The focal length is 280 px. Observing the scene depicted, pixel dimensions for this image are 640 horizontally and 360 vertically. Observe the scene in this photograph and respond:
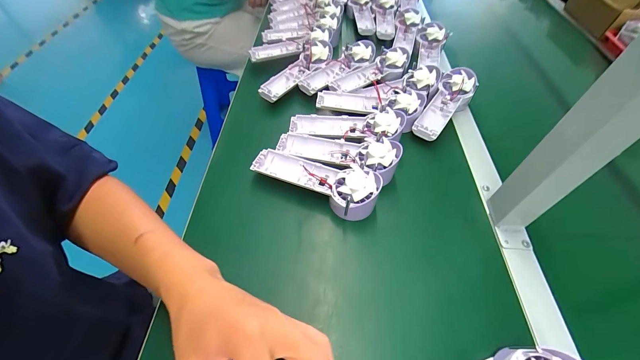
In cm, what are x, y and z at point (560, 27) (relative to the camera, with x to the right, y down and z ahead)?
(79.3, -50.2, 93.6)

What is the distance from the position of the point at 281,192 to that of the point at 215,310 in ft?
0.693

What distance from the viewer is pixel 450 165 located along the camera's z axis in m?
0.414

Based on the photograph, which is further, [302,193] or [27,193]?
[302,193]

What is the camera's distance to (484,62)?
1.003 meters

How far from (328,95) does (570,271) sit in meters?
0.852

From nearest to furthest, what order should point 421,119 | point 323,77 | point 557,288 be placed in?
point 421,119
point 323,77
point 557,288

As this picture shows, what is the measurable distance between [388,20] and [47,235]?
2.631ft

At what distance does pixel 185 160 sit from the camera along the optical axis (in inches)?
54.35

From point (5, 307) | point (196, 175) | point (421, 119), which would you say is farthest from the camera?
point (196, 175)

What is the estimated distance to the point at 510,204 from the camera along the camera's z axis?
0.349 m

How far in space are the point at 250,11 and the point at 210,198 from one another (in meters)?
0.790

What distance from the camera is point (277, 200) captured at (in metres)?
0.400

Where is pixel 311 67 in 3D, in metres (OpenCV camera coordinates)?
(-0.017, -0.212, 0.535)

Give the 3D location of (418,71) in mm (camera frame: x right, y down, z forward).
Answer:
(179, -196, 513)

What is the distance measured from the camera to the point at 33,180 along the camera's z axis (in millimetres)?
248

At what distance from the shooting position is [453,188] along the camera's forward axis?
1.306ft

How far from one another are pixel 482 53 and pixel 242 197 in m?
1.009

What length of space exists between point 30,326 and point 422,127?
504mm

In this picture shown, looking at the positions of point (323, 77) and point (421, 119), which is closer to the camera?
point (421, 119)

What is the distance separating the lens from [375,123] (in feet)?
1.417

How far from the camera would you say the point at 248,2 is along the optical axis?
0.895 meters
